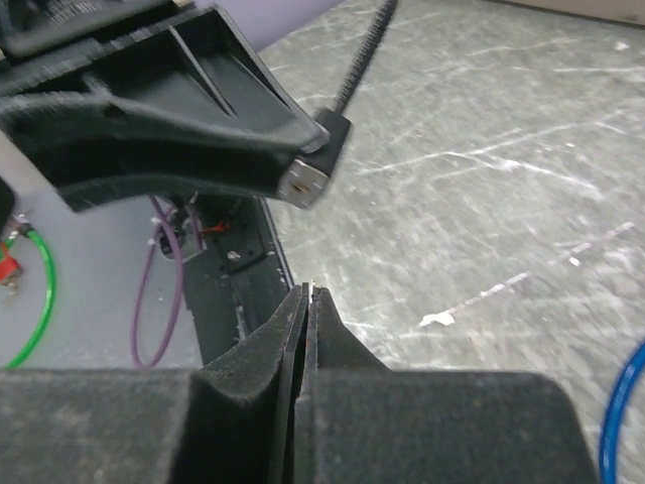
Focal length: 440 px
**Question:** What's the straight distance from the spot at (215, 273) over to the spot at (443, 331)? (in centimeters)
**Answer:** The distance is about 27.2cm.

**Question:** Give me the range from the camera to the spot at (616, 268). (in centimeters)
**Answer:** I'd say 37.7cm.

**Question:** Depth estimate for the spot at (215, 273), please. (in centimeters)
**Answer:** Close to 52.4cm.

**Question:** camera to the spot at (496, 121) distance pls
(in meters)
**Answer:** The camera is 0.481m from the spot at (496, 121).

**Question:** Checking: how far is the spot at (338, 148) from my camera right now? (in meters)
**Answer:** It's roughly 0.180m from the lens.

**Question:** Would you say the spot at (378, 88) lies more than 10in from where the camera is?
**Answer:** yes

